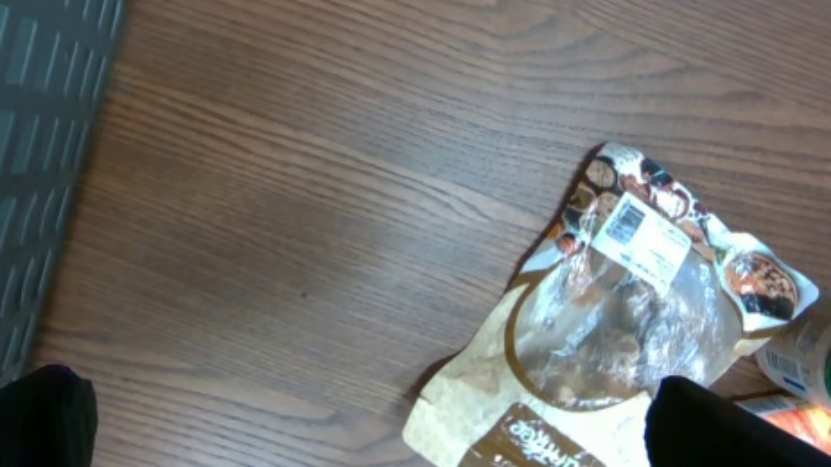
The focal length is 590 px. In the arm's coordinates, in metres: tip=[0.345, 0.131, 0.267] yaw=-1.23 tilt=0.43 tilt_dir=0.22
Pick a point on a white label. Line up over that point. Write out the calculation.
White label: at (641, 241)
Where the gripper would land: (340, 236)
Gap right in the picture ≈ 0.179 m
Gap up in the picture ≈ 0.001 m
Picture right, in the arm's axes = (cos(yaw), sin(yaw)) = (cos(-1.23), sin(-1.23)) = (0.334, -0.942)
Picture up, in the arm's axes = (-sin(yaw), cos(yaw)) = (0.942, 0.334)
Move = gap right × picture right + gap up × picture up = 0.179 × (0.334, -0.942) + 0.001 × (0.942, 0.334) = (0.061, -0.168) m
Goal = tip + move = (0.345, 0.131) + (0.061, -0.168) = (0.406, -0.037) m
Distance to move = √(0.061² + (-0.168)²) = 0.179 m
Lined up before the move (within 0.02 m)? 0.179 ≥ 0.02, so no
